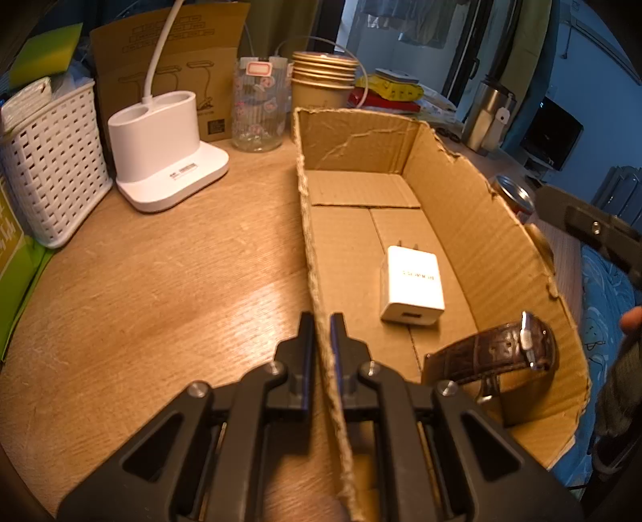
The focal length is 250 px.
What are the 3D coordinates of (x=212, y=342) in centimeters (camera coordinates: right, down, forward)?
(-5.7, 4.4, 11.6)

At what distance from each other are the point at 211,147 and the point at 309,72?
12.6 cm

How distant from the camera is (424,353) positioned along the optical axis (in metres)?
0.128

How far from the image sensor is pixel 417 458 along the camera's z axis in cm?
4.1

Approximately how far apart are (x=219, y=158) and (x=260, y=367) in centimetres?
19.9

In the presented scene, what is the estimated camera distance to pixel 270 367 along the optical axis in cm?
7.8

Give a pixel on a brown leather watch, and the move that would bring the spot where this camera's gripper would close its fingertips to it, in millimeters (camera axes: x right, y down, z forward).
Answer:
(494,353), offset (69, 2, -57)

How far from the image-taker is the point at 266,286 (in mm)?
144

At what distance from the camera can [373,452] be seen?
92mm

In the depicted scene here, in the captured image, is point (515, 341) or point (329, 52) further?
point (329, 52)

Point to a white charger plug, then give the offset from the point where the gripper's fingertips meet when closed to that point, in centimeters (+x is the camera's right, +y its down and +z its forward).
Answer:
(411,285), offset (5.2, -2.0, -0.1)

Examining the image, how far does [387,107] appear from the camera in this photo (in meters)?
0.399

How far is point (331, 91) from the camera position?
0.211 meters

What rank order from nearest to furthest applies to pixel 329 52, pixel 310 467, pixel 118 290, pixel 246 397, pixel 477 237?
pixel 246 397
pixel 310 467
pixel 118 290
pixel 477 237
pixel 329 52

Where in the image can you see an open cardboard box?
(474, 225)

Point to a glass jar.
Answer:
(259, 105)

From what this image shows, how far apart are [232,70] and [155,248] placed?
0.206 meters

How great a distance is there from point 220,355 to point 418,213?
0.626 feet

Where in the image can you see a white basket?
(52,169)

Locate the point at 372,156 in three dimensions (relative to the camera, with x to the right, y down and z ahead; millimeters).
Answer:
(52, -101, 223)

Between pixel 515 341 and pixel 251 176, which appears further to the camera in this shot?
pixel 251 176

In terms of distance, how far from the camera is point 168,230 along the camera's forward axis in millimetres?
158
